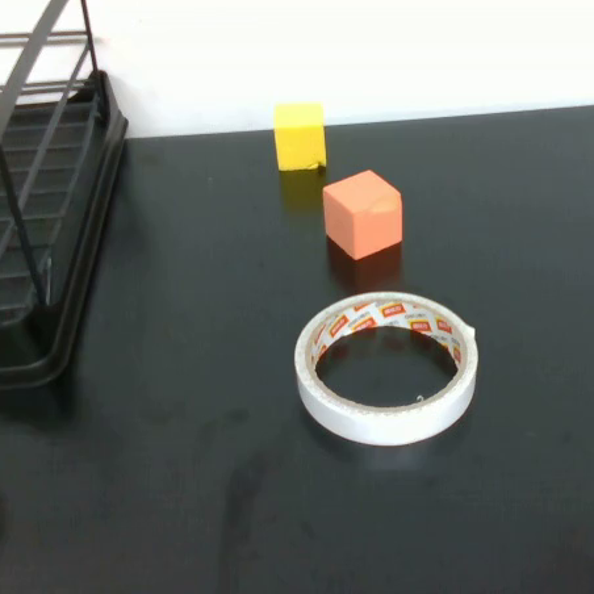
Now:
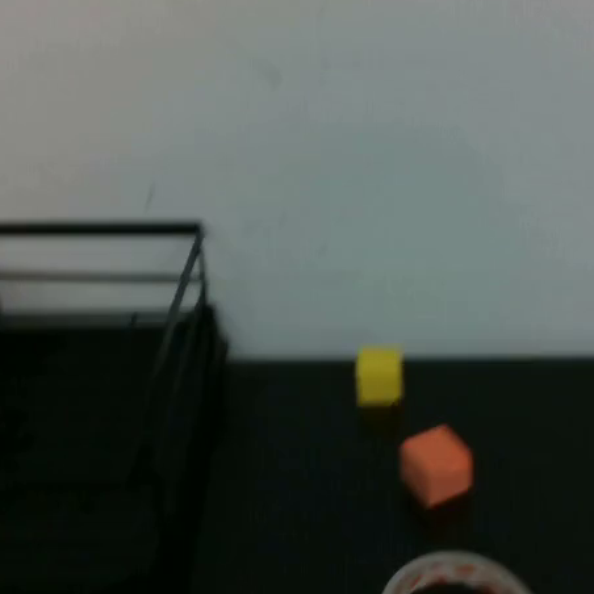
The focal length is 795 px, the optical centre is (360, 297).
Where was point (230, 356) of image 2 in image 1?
[131, 135]
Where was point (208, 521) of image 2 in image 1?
[99, 281]
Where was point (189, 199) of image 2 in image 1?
out of view
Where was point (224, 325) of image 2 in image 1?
[119, 98]
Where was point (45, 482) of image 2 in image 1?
out of view
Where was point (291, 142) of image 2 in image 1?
out of view
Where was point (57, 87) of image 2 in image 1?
out of view
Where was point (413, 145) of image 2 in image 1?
out of view
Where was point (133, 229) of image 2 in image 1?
out of view
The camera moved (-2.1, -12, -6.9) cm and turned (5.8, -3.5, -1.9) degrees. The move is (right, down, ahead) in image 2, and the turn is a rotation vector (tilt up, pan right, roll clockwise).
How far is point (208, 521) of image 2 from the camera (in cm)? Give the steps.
Same point in image 1: (99, 281)
Lens distortion: small
Corrected for the turn = (99, 281) rotated by (-5.8, 3.5, 1.9) degrees = (151, 353)
Disparity in y = 353 - 521 = -168 px
Pixels from centre = 353 - 297 = 56 px
Depth = (focal length · move down - pixels from centre · move ahead) / disparity = (795 · (-12) - 56 · (-6.9)) / (-168) = (-9540 - (-386.4)) / (-168) = -9153.6 / (-168) = 54.5 cm
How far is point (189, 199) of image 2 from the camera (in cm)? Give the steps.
Same point in image 1: out of view, so can't triangulate
Estimated depth ≈ 63.8 cm
